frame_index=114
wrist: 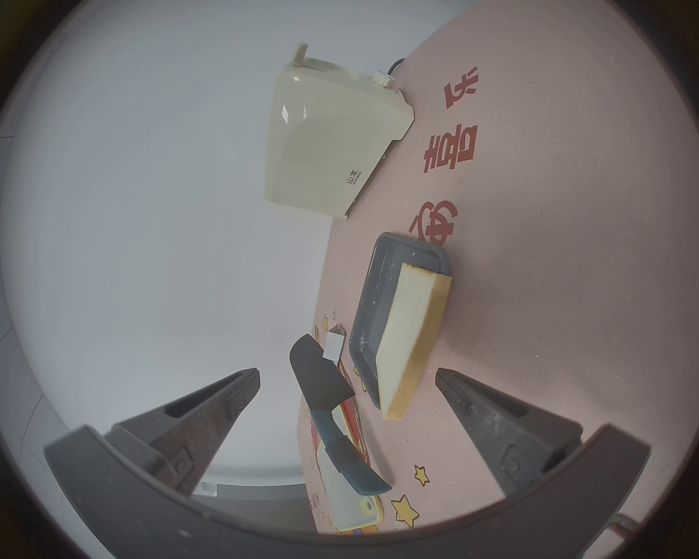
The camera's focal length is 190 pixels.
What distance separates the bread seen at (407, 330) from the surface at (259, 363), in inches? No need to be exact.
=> 23 in
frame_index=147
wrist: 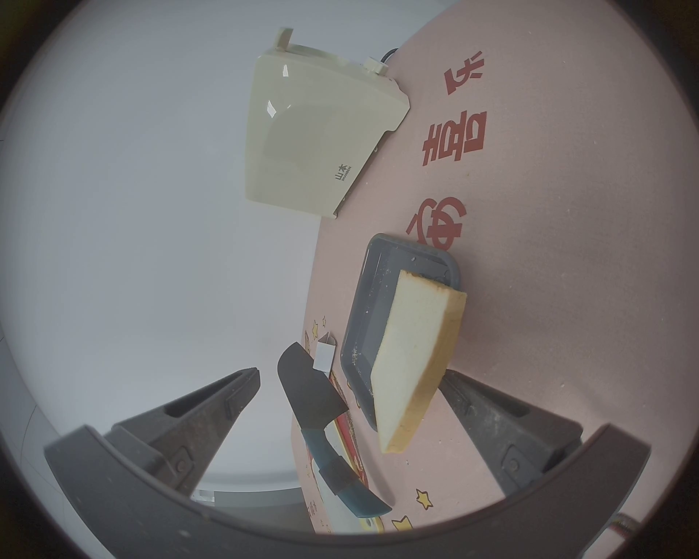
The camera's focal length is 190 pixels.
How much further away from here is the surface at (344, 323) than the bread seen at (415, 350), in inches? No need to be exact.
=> 6 in
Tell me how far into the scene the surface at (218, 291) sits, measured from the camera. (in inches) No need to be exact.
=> 16 in
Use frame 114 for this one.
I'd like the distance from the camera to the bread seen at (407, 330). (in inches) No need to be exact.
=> 4 in
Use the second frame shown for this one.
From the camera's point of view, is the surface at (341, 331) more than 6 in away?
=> yes
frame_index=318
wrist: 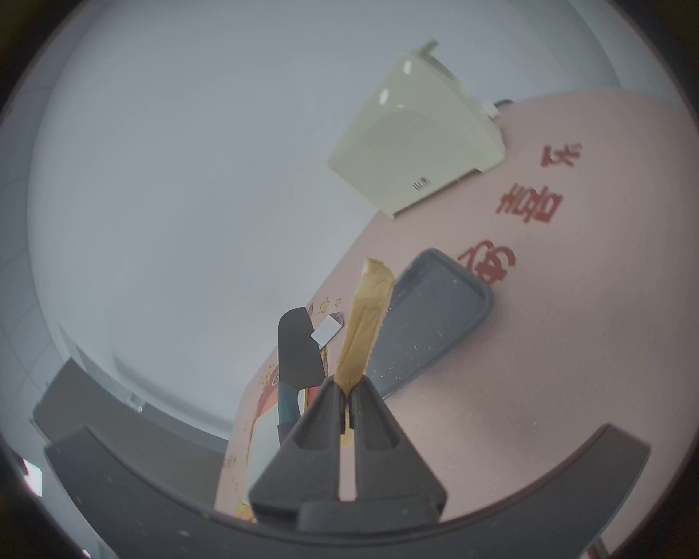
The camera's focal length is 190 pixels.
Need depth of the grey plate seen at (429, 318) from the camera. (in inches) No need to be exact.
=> 6 in
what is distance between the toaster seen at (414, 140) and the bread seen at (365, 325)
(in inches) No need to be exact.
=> 9 in
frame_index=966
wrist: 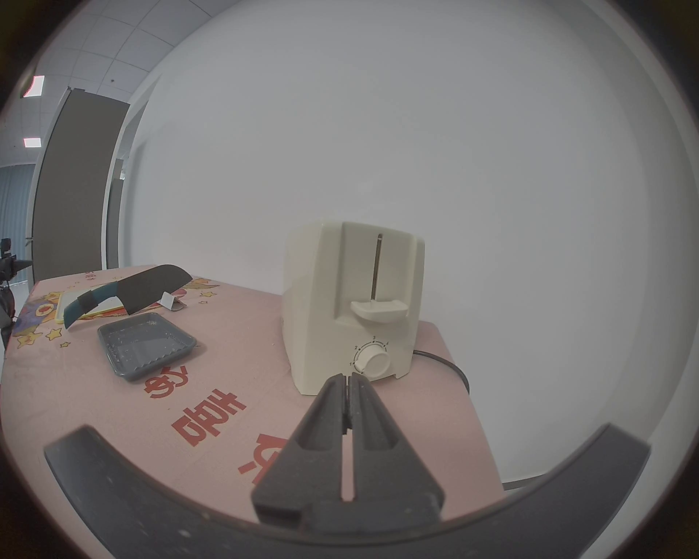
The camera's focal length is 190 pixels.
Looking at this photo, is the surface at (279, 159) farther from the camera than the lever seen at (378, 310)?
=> yes
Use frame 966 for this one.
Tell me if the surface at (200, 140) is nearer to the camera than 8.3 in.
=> no
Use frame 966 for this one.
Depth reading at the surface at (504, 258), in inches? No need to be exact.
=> 13 in
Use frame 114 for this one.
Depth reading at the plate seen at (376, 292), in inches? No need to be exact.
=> 8 in
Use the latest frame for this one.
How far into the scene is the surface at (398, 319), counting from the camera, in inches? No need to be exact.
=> 6 in
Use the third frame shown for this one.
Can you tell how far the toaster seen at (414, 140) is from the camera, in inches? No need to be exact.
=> 7 in
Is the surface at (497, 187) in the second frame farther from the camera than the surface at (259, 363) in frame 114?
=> no
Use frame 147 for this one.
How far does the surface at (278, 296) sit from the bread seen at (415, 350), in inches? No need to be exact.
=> 17 in
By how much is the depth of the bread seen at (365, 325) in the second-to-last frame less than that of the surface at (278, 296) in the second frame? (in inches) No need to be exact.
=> 15 in
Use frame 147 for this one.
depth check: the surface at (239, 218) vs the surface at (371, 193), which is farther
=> the surface at (239, 218)
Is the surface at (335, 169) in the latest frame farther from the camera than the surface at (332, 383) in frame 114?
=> yes
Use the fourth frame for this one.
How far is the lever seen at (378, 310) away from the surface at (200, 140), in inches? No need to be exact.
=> 35 in
